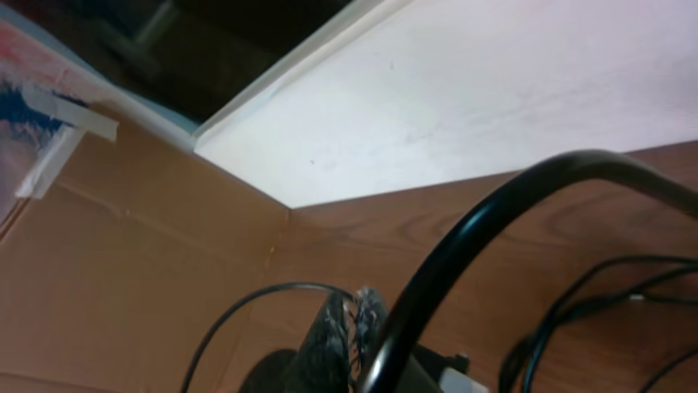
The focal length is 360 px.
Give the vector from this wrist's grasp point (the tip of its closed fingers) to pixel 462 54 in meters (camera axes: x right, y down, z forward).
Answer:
(0.145, -0.209, 0.341)

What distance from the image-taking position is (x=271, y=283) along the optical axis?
3.354 ft

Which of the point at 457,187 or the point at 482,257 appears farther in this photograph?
the point at 457,187

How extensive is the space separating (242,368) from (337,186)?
533 mm

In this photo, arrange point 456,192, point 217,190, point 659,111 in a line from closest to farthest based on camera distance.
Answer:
1. point 659,111
2. point 456,192
3. point 217,190

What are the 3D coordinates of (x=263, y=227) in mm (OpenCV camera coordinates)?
(-257, 102, 1108)

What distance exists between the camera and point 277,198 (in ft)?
3.690

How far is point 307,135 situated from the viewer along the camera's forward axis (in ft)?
2.389

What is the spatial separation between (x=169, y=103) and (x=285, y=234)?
0.489 m

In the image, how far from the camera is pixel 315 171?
864 millimetres

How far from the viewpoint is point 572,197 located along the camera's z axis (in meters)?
0.518

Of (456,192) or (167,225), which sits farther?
(167,225)

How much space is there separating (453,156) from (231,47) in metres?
0.448

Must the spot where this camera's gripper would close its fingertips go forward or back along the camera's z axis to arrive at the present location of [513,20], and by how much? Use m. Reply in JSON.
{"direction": "forward", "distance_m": 0.283}

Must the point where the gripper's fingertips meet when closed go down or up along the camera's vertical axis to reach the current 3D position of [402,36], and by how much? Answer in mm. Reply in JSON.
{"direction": "up", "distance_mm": 232}

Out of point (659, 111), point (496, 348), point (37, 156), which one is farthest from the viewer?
point (37, 156)

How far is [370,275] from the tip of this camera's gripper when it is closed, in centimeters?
66.5

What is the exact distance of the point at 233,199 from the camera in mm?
1060

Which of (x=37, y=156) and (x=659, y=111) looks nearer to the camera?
(x=659, y=111)

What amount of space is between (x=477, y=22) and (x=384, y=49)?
12.2 cm

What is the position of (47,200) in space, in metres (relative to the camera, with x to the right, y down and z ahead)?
(-0.670, 0.012, 0.787)

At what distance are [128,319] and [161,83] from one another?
576 mm

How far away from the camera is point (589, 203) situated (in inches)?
19.52

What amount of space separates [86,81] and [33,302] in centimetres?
51.9

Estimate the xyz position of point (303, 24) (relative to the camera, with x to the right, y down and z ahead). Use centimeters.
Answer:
(-6.5, -26.4, 54.8)

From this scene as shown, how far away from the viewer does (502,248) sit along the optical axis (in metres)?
0.558

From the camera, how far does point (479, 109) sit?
51.0 cm
